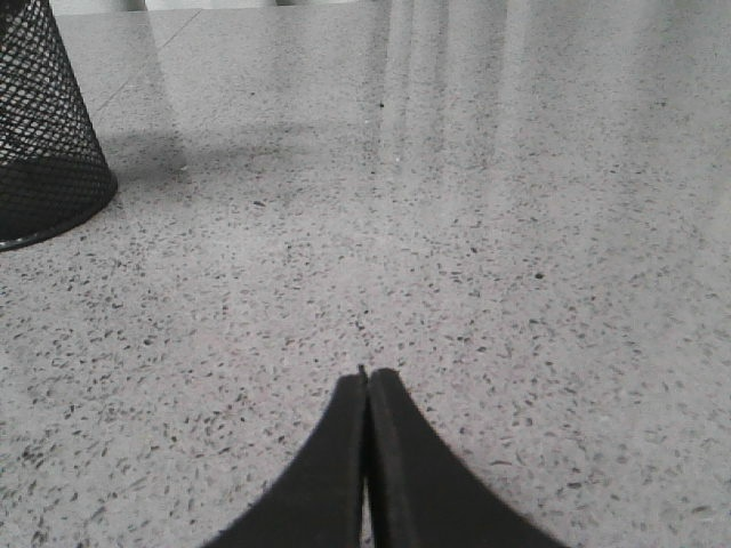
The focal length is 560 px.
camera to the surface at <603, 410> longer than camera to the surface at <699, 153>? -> no
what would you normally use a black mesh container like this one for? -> holding small items or trash
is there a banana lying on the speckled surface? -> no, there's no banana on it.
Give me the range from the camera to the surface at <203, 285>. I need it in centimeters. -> 21.2 cm
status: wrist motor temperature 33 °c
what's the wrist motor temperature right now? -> 33 °c
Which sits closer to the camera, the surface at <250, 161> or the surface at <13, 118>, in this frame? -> the surface at <13, 118>
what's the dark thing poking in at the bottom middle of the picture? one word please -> gripper
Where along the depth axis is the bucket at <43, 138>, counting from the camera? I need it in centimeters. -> 24.0 cm
